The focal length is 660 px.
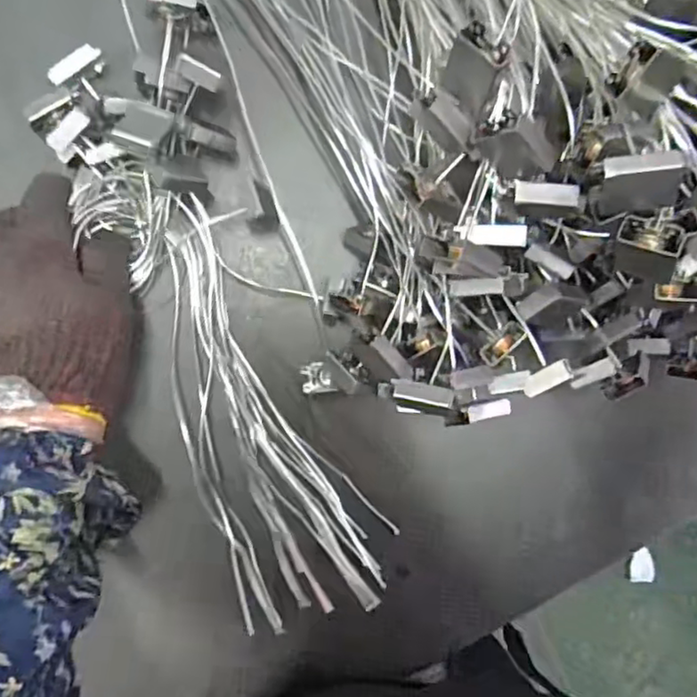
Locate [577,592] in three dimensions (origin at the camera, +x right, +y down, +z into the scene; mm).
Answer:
(423, 451, 1208)

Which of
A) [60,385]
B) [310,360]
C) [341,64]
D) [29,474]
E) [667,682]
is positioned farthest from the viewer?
[667,682]

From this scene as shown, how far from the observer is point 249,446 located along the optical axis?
445mm

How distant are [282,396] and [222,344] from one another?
0.185 ft

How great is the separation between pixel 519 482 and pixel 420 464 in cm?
7.4

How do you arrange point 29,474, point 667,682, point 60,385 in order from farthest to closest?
point 667,682 > point 60,385 > point 29,474

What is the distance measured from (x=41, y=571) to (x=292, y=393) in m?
0.198

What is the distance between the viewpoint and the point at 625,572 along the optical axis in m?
1.184

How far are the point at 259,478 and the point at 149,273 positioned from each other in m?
0.155

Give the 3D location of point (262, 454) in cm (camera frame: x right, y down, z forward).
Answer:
(-5.8, 7.2, 44.8)

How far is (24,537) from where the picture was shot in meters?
0.314

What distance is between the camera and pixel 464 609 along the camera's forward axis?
1.562ft

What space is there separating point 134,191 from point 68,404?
0.153 metres

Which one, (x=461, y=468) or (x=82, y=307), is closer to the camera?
(x=82, y=307)

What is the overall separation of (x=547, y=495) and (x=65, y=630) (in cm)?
32.6

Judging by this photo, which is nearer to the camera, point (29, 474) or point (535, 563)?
point (29, 474)

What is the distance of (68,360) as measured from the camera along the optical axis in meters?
0.348

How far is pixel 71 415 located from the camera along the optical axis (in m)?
0.344

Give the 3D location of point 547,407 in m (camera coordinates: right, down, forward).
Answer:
(0.143, 0.042, 0.469)

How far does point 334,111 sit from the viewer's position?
1.336ft

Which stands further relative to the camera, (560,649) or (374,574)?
(560,649)

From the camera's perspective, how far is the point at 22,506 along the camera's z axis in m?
0.317

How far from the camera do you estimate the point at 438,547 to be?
0.477 meters
